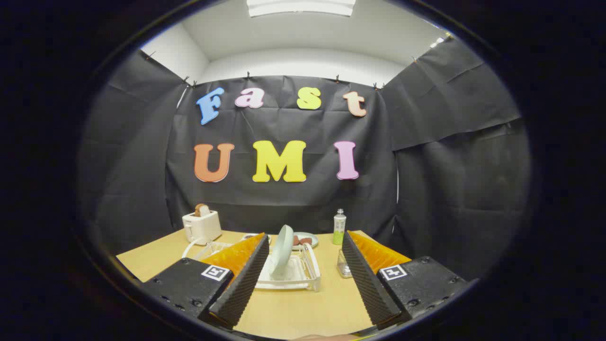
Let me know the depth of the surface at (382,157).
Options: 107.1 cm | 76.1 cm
107.1 cm
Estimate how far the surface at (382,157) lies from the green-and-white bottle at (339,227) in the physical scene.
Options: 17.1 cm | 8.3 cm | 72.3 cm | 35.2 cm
72.3 cm
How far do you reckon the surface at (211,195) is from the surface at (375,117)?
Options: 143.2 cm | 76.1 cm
143.2 cm
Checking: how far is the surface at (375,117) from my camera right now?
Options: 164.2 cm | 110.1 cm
110.1 cm
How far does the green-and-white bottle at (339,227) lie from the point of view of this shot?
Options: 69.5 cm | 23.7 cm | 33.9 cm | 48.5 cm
69.5 cm
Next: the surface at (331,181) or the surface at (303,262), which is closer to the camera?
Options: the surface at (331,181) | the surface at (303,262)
the surface at (303,262)
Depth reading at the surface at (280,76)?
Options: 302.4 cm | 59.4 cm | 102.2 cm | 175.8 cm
102.2 cm
